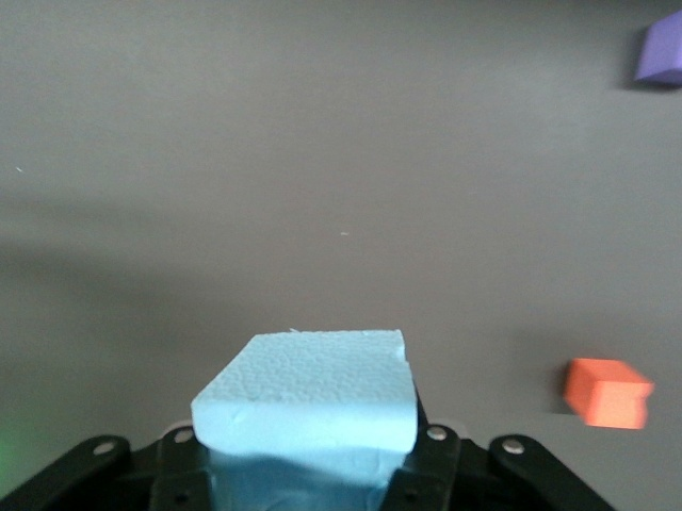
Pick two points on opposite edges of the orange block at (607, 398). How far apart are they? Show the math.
Actual size ≈ 8.8 cm
Opposite edges: (605, 426), (612, 360)
Apparent size = √((612 - 605)² + (426 - 360)²) = 66 px
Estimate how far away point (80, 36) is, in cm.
49.0
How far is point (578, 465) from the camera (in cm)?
58.3
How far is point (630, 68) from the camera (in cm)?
47.2
